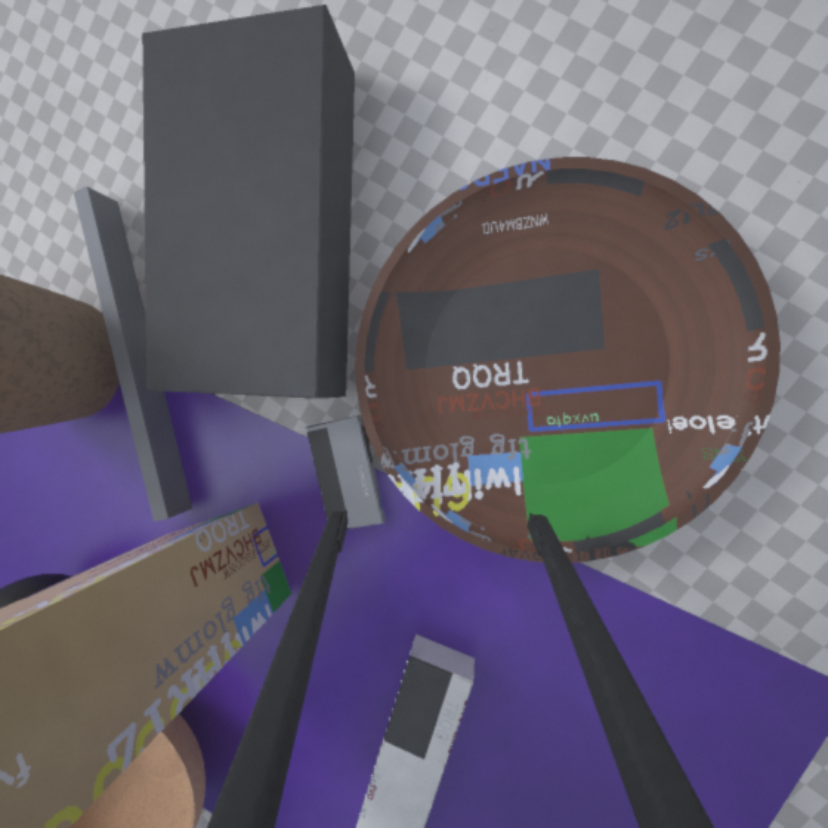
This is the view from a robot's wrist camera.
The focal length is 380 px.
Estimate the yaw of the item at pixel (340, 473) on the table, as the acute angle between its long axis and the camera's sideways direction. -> 77 degrees
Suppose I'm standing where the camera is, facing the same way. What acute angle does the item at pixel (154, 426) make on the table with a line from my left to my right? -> 77 degrees
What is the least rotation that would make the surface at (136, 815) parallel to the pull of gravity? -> 51 degrees
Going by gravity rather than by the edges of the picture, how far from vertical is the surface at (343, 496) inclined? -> 90 degrees
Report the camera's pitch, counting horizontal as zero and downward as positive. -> 78 degrees
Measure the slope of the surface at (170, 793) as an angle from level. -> 27 degrees
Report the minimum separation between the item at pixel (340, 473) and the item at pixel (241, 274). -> 10 mm
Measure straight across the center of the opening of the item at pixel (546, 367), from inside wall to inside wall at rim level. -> 154 mm
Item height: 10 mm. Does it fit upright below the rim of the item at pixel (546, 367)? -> yes
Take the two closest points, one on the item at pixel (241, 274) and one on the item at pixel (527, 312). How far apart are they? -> 11 mm
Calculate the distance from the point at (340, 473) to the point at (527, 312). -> 117 mm
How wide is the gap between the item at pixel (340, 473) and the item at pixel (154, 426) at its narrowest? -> 82 mm
